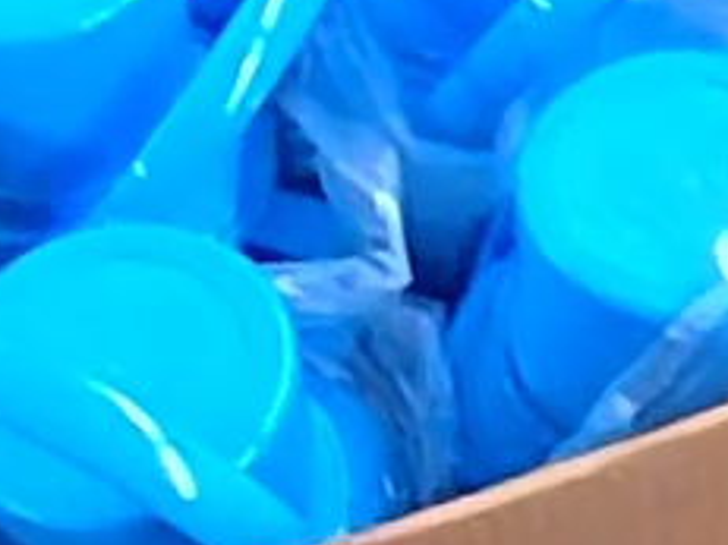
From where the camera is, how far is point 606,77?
61.8cm

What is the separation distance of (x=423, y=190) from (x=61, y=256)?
153mm

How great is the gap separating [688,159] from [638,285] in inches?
1.93

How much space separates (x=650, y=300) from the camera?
559 millimetres

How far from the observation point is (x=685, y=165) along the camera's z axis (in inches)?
23.17

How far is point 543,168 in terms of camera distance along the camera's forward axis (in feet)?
1.986

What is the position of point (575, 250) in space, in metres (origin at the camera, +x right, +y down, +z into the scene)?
(0.061, -0.006, 0.583)

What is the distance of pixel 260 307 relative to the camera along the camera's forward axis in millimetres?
599

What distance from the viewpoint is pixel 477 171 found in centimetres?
68.8

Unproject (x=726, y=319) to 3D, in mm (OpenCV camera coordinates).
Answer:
(100, 13, 558)

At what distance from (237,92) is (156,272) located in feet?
0.295

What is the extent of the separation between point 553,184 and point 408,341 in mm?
109

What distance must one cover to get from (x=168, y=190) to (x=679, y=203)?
0.183m

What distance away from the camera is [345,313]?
66.7 centimetres

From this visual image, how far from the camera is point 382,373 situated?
27.17 inches

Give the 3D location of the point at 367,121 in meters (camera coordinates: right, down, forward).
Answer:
(0.001, -0.052, 0.699)

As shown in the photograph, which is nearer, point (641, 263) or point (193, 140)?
point (641, 263)

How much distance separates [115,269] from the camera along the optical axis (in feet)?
1.955

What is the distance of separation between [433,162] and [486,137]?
0.021 m
